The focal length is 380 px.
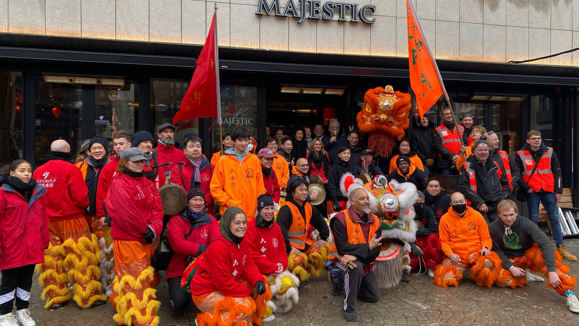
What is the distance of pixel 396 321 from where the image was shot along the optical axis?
13.6ft

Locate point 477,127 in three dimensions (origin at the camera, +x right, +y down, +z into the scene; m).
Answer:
(3.53, -0.67, 7.18)

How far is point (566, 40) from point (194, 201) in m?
10.9

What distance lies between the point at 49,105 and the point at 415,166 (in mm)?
7297

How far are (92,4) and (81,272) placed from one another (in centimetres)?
585

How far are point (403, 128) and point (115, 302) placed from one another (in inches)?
237

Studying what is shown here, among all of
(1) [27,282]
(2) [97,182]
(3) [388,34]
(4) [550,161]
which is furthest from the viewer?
(3) [388,34]

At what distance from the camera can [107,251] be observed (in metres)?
4.84

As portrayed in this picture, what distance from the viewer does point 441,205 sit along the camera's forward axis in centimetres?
609

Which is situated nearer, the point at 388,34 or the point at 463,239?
the point at 463,239

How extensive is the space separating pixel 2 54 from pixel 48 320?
17.6 feet

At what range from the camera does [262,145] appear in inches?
348

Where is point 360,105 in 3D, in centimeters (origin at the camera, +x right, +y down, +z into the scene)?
(167, -134, 896)

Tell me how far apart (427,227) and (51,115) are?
7.45 metres

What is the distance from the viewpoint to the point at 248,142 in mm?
5312

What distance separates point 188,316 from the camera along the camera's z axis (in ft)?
14.1

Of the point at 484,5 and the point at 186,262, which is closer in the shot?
the point at 186,262

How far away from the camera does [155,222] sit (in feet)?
13.4

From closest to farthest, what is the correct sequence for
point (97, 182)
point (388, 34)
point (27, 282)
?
point (27, 282) < point (97, 182) < point (388, 34)

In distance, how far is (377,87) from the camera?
311 inches

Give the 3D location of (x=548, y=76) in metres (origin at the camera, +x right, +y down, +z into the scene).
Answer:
(6.38, -2.12, 9.44)

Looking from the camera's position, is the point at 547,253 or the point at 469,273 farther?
the point at 469,273

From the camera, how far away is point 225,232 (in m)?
3.82
